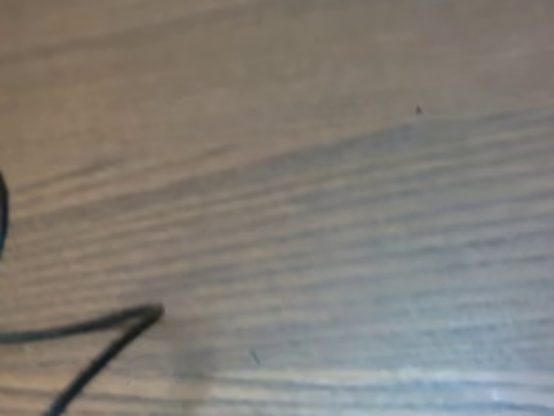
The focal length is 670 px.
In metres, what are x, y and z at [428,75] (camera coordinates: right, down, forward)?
(0.074, -0.066, 0.350)

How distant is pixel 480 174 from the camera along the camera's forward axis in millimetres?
321

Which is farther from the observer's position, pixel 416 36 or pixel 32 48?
pixel 32 48

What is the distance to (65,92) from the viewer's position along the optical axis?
39.7 centimetres

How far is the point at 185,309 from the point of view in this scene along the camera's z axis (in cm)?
31.9

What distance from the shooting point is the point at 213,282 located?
12.71 inches

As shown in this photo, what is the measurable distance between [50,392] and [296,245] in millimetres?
138

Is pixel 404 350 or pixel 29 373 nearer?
pixel 404 350

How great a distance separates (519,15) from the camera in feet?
1.16

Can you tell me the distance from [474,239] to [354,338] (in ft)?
0.22

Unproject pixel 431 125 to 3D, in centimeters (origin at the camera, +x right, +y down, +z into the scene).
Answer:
(7.2, -4.0, 33.7)

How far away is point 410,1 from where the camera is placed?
1.222 feet

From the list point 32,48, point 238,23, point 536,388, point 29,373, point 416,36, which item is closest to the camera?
point 536,388

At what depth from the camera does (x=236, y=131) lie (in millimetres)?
358

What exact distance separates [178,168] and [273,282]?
0.276 ft

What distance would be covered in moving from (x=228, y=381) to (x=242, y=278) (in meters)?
0.05

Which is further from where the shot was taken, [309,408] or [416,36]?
[416,36]

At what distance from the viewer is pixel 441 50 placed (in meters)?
0.35

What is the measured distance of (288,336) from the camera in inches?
11.98

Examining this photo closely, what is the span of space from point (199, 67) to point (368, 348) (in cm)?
18.5

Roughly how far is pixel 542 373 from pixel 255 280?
12.4 cm

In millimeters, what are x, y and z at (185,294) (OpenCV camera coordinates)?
(-45, 42, 322)

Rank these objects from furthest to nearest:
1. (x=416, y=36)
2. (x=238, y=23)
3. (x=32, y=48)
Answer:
(x=32, y=48)
(x=238, y=23)
(x=416, y=36)
